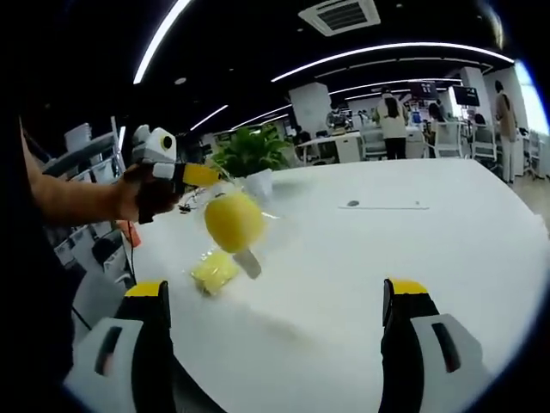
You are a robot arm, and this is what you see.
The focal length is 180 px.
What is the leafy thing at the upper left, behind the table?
a green plant
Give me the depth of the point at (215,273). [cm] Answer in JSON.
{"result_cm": 35.5}
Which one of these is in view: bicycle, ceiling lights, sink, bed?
lights
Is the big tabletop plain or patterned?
plain white
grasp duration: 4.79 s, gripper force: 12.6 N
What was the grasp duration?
4.79 s
